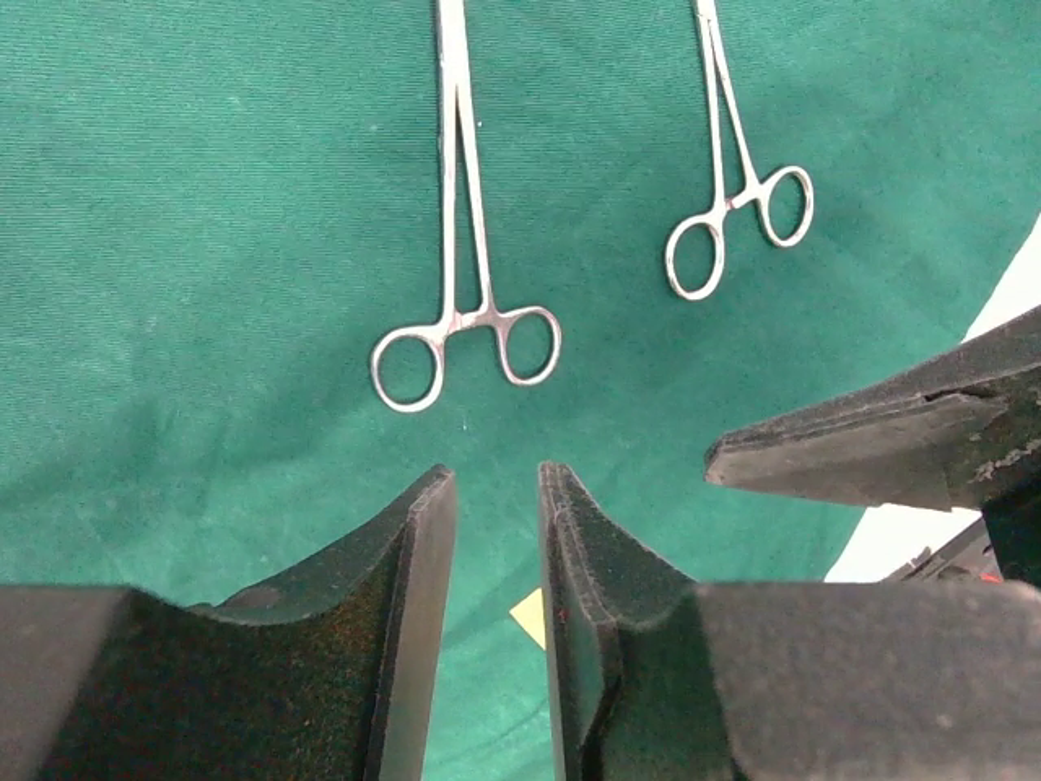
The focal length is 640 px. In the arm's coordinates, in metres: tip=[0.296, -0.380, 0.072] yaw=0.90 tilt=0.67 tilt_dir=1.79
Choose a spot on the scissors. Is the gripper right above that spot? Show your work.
Scissors: at (757, 191)
Where the gripper would land: (425, 406)
Gap right in the picture ≈ 0.119 m
Gap up in the picture ≈ 0.060 m
Picture right, in the arm's axes = (cos(yaw), sin(yaw)) = (cos(0.90), sin(0.90)) = (0.622, 0.783)
Picture up, in the arm's axes = (-sin(yaw), cos(yaw)) = (-0.783, 0.622)
Move = gap right × picture right + gap up × picture up = 0.119 × (0.622, 0.783) + 0.060 × (-0.783, 0.622) = (0.027, 0.130) m
Target = tip + move = (0.296, -0.380) + (0.027, 0.130) = (0.323, -0.250) m
Length of the move = √(0.027² + 0.130²) = 0.133 m
Lined up (within 0.02 m)? 0.133 ≥ 0.02, so no
